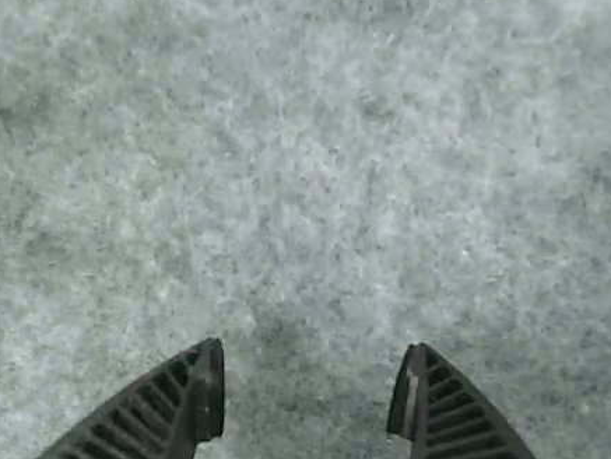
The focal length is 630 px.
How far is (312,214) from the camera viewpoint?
0.458 ft

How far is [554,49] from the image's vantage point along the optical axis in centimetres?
14.7

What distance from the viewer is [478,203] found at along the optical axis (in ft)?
0.465

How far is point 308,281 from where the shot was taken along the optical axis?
13.7cm

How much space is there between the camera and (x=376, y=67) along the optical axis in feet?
0.476

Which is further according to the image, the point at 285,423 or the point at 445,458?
the point at 285,423

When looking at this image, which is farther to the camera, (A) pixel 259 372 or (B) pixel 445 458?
(A) pixel 259 372

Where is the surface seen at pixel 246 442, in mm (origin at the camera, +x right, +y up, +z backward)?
(-12, -45, -132)

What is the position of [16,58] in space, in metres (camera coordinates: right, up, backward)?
(-0.065, 0.039, -0.142)

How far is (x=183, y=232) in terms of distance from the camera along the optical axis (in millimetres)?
138

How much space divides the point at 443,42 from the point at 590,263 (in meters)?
0.059

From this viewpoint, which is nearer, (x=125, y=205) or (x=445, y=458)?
(x=445, y=458)

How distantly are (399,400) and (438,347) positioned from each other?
2.3cm

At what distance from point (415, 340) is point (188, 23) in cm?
8.7

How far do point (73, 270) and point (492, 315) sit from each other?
0.092m

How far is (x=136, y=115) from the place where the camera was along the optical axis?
0.141 metres

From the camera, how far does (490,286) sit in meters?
0.139

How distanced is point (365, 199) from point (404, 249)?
0.55 inches

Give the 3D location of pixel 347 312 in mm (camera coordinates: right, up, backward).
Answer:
(9, -18, -137)

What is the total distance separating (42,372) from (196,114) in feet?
0.216

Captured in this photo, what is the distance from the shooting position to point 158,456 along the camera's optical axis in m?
0.094
